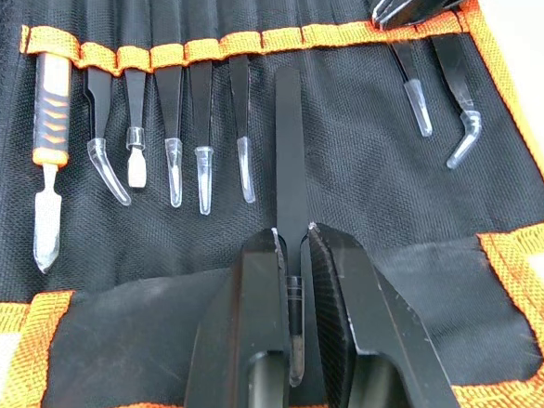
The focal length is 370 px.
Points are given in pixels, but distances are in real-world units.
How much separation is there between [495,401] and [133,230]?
11.8cm

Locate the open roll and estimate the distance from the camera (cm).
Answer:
[356,165], 13.0 cm

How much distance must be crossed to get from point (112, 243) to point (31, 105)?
0.189ft

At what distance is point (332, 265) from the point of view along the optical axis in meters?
0.07

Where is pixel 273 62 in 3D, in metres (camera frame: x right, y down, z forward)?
(0.000, -0.055, 0.143)

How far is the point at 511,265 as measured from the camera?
115mm

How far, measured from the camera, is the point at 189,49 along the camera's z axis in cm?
14.1

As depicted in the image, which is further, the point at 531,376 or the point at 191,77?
the point at 191,77

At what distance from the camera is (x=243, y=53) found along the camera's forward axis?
142 millimetres

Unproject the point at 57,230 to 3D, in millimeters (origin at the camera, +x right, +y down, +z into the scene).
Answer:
(-69, 9, 115)

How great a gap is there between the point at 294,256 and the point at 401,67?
0.288 ft

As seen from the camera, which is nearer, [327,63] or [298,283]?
[298,283]

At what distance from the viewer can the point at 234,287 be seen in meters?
0.07

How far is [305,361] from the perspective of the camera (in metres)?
0.09

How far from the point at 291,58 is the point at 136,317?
110mm

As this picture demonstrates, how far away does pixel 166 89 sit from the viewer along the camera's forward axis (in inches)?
5.30

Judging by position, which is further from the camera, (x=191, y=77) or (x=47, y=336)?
(x=191, y=77)

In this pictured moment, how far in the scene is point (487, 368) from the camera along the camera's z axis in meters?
0.10
